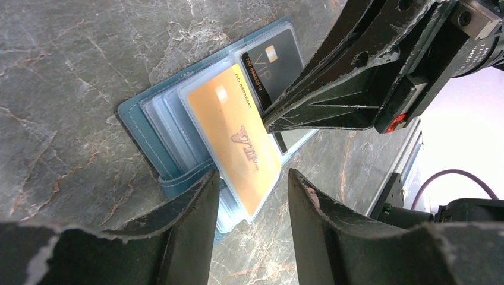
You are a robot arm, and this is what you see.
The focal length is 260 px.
<question>Could you estimate how far the black card @ <271, 60> is from the camera (centimeters)?</question>
<answer>19.5 centimetres</answer>
<question>What would the gold credit card @ <221, 101> measure tip to tip (centimeters)?</question>
<answer>8.7 centimetres</answer>
